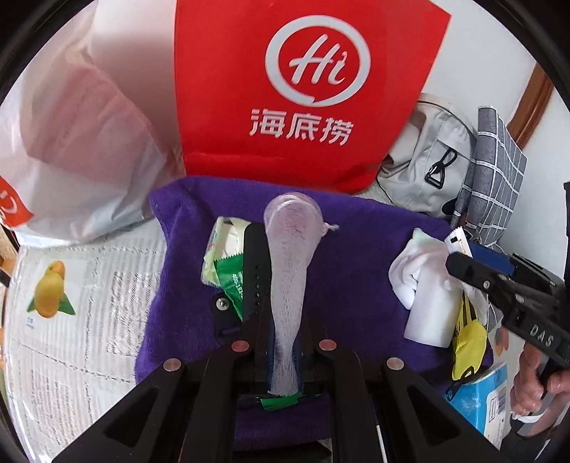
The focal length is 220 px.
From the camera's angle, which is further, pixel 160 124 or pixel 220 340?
pixel 160 124

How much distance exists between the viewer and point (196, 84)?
128 millimetres

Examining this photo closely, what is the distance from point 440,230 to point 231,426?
0.308 meters

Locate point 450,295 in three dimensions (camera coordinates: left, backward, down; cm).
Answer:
(-15.5, -15.3, 4.4)

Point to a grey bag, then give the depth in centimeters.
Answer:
(427, 160), 23.3 centimeters

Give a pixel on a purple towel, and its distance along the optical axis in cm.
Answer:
[356,249], 21.8 cm

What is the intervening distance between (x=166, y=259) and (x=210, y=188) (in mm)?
77

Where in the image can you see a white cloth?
[410, 270]

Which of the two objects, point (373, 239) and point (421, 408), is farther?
point (373, 239)

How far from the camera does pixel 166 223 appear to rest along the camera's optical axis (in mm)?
165

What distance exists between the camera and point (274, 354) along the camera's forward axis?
8.4cm

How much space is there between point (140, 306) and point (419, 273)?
25.9cm

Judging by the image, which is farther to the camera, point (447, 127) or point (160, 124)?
point (447, 127)

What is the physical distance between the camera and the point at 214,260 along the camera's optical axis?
0.507ft

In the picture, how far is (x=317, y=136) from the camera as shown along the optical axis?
18.7 cm

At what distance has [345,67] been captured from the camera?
0.127 meters

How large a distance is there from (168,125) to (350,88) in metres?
0.176

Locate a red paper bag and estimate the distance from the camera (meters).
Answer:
(302, 89), 0.144 meters

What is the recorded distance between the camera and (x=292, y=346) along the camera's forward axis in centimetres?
8.8

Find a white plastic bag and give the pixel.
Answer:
[71, 142]

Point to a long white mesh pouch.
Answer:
(290,249)

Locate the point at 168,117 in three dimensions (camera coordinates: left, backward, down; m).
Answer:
(0.113, -0.169, -0.130)

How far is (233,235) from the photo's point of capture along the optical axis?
0.545 feet
